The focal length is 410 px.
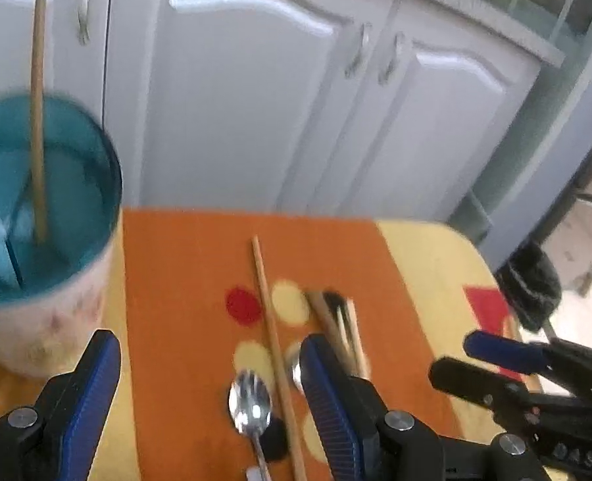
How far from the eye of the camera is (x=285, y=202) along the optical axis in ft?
2.938

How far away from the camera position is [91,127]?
19.0 centimetres

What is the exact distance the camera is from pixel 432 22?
0.629 metres

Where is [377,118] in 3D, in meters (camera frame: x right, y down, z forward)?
(0.169, -0.238, 0.774)

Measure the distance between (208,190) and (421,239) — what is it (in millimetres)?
493

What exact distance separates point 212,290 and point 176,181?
513 mm

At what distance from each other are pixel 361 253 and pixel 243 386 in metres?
0.196

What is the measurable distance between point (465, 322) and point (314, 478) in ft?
0.766

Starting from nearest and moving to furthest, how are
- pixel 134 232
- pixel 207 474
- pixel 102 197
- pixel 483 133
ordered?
1. pixel 102 197
2. pixel 207 474
3. pixel 134 232
4. pixel 483 133

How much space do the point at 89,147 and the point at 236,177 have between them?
0.612 meters

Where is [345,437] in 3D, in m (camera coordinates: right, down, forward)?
(0.013, 0.042, 0.081)

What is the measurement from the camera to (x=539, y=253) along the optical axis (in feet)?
3.592

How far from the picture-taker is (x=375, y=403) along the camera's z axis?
0.294 ft

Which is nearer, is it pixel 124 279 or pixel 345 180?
pixel 124 279

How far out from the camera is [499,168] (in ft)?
3.219

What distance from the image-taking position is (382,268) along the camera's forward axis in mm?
399

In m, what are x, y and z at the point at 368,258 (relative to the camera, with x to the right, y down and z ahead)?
(0.073, 0.017, 0.402)

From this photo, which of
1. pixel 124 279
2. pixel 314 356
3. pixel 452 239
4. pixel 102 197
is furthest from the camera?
pixel 452 239

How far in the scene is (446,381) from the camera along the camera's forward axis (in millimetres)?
193

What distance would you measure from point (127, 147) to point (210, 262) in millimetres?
459

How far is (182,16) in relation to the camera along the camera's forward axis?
0.526m

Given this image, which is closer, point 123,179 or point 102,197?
point 102,197

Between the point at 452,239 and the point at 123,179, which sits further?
the point at 123,179
